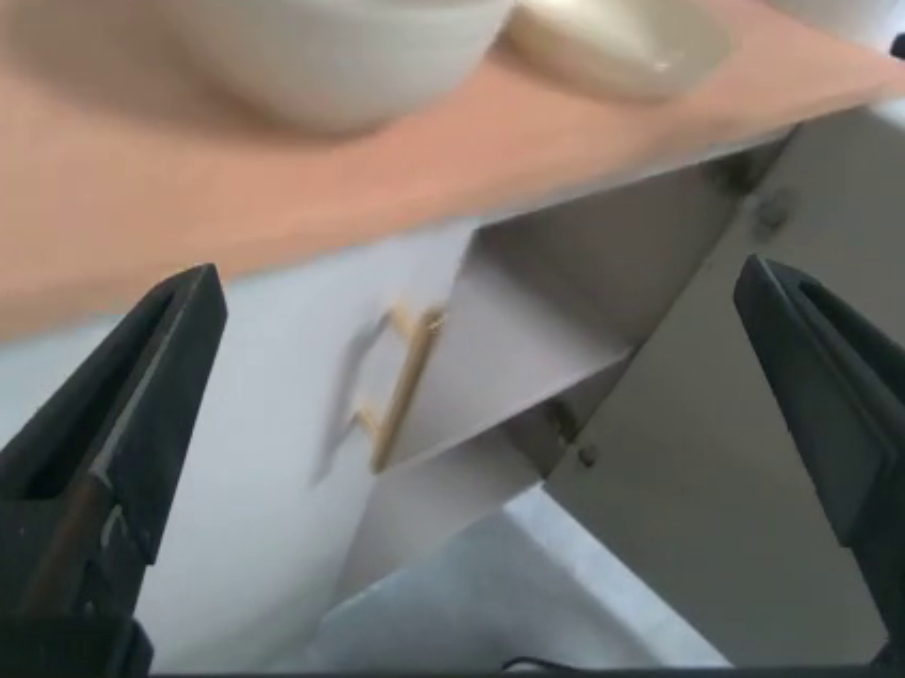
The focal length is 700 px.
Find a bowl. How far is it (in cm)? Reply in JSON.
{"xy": [336, 16], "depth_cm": 21.6}
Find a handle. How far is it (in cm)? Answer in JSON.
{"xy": [422, 328], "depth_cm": 35.3}
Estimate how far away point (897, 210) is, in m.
0.53
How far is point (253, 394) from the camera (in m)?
0.33
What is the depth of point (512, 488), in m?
0.98
